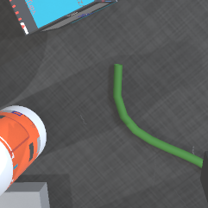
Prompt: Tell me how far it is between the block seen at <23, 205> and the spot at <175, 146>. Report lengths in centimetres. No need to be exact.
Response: Between the block seen at <23, 205> and the spot at <175, 146>, the distance is 13 cm.

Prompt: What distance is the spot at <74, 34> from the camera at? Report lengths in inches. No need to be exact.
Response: The distance from the camera to the spot at <74, 34> is 13 in.

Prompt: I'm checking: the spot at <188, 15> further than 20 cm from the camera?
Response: Yes

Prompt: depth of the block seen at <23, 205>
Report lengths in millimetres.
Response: Looking through the camera, the block seen at <23, 205> is about 342 mm away.

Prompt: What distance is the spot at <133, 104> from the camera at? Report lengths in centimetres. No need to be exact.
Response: Relative to the camera, the spot at <133, 104> sits at a depth of 33 cm.

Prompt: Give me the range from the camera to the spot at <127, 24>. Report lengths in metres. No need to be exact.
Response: The spot at <127, 24> appears at a camera distance of 0.32 m.

